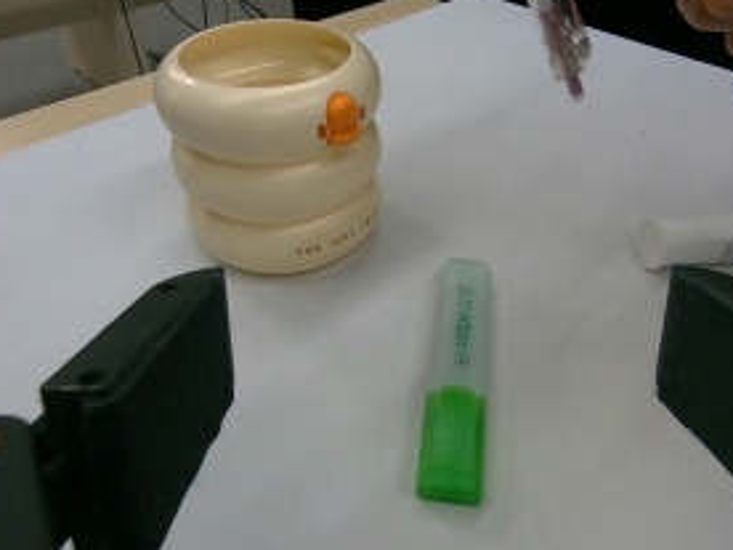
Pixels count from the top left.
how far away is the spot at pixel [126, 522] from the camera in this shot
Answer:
7.0 centimeters
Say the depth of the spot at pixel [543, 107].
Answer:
43.3 centimeters
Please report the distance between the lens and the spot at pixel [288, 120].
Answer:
23.5 centimeters
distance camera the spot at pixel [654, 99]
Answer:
44.2 centimeters
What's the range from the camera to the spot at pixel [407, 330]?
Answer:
27.1 centimeters
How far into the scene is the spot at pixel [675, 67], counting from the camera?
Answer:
48.7 centimeters
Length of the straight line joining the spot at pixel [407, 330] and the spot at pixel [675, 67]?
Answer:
39.4 centimeters
